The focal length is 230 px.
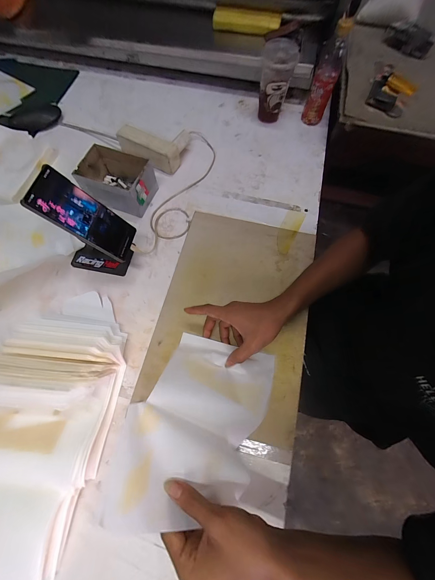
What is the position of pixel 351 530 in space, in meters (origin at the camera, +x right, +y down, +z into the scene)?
(0.515, 0.920, 0.900)

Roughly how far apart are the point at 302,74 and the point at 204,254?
0.576 m

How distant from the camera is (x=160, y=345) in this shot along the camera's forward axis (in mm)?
444

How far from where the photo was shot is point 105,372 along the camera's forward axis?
0.376 metres

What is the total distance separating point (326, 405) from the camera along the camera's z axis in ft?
1.800

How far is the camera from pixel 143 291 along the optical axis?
48.2cm

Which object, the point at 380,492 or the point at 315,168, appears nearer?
the point at 315,168

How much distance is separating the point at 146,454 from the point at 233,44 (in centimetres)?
102.8

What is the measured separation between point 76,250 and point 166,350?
28.7 cm

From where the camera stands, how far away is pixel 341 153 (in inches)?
27.84

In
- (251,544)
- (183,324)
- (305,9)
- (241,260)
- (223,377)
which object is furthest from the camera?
(305,9)

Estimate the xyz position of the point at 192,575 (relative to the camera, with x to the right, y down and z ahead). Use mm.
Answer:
(-24, 275, 226)

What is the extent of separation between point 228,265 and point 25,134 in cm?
65.4

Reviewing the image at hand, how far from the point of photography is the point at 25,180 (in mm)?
565

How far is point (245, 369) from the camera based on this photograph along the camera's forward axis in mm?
393

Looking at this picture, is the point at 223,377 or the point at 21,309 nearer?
the point at 223,377

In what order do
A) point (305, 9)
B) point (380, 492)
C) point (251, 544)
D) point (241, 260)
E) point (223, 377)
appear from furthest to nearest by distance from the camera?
point (380, 492)
point (305, 9)
point (241, 260)
point (223, 377)
point (251, 544)

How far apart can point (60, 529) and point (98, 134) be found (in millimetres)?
849

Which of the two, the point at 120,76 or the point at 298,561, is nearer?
the point at 298,561

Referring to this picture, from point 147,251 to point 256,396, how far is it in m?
0.361

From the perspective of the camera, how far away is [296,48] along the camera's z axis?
60.4 cm

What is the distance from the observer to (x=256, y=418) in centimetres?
35.8

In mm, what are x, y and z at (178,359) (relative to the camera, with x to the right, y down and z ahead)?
(-62, 109, 369)
